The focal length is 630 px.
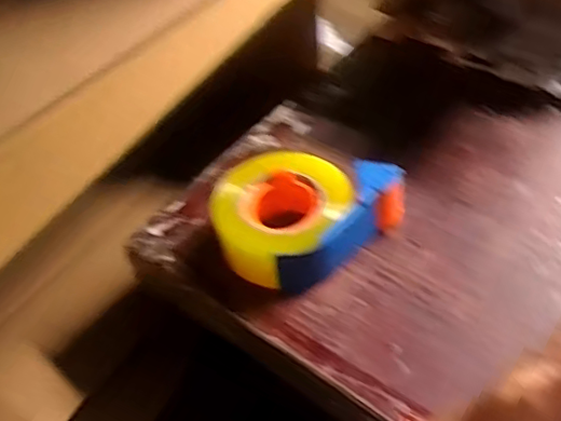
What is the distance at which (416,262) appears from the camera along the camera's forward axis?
57.6 cm

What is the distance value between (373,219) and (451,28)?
296 mm

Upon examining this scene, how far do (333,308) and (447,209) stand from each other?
0.159 meters

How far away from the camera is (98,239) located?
72.0cm

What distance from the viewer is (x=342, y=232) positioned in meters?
0.544

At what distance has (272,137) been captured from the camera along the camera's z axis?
27.58 inches

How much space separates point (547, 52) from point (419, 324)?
0.364 metres

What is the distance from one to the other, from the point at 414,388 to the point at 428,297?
9.0 cm

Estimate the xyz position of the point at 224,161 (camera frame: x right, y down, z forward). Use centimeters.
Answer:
(-5.8, -5.3, 67.6)

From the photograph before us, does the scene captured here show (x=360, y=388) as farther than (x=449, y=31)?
No

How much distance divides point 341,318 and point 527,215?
215 millimetres

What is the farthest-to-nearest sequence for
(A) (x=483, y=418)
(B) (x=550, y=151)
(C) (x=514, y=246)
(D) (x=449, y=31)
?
(D) (x=449, y=31) → (B) (x=550, y=151) → (C) (x=514, y=246) → (A) (x=483, y=418)

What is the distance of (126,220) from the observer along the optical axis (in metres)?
0.741

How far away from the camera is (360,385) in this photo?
0.496 meters

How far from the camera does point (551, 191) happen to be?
2.025ft

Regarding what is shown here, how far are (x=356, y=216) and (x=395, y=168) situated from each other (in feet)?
0.228

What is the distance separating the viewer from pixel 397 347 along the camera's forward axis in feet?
1.722

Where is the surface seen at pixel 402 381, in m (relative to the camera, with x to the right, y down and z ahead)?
(0.100, 0.138, 0.502)

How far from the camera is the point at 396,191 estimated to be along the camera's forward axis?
22.85 inches

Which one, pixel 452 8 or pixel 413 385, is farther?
pixel 452 8

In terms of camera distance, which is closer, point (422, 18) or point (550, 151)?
point (550, 151)

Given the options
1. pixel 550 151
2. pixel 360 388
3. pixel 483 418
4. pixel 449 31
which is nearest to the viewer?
pixel 483 418

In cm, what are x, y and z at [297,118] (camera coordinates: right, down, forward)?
(2.1, -10.5, 71.5)
